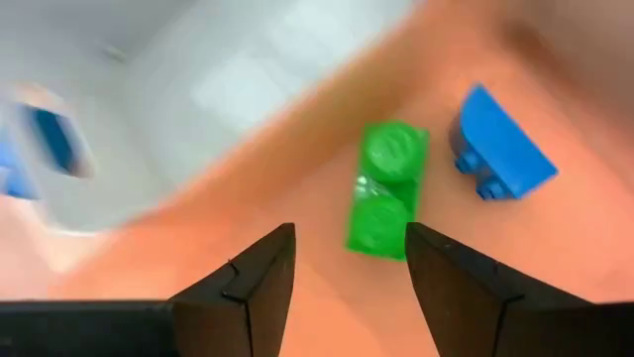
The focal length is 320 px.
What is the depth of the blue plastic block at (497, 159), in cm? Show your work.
Physical size ≈ 4.1 cm
Edges: (458, 115), (527, 192)
Size in pixels = √((527 − 458)² + (192 − 115)²) = 103 px
Depth = focal length × physical size / size in pixels = 320 × 4.1 / 103 = 12.7 cm
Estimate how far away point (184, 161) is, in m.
0.204
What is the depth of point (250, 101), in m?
0.196
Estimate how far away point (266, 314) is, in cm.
7.0
